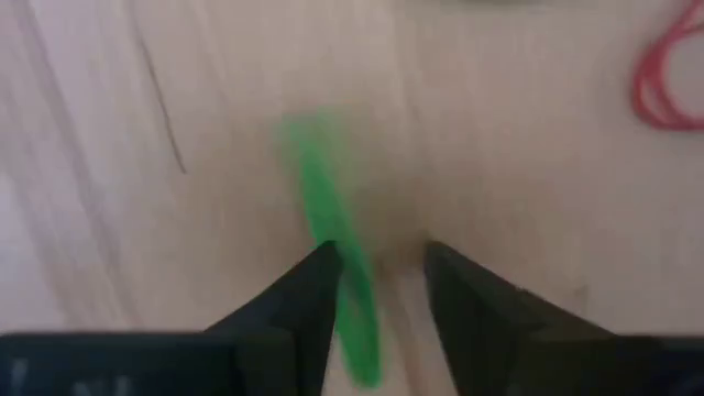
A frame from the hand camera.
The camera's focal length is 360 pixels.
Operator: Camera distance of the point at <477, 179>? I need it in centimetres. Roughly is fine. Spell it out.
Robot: Ten centimetres
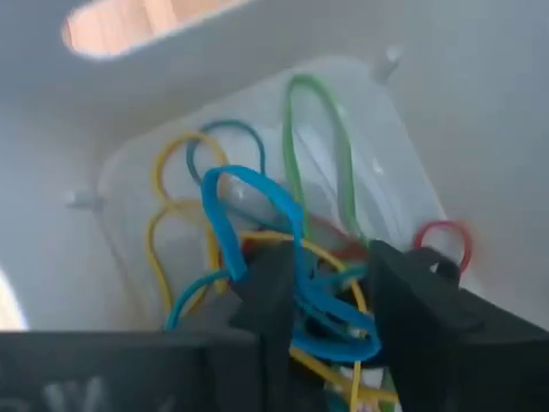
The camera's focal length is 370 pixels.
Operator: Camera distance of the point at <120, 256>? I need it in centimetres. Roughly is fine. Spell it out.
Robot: Fifteen centimetres
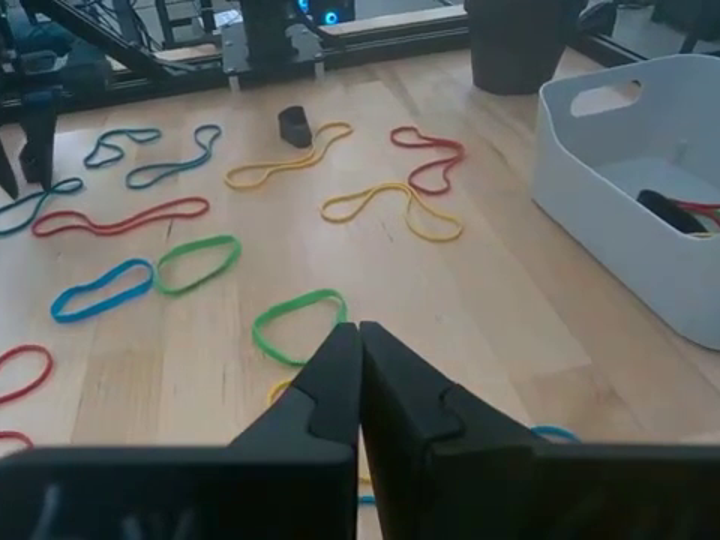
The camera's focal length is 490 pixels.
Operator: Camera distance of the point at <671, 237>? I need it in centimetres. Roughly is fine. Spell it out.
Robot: Twenty-seven centimetres
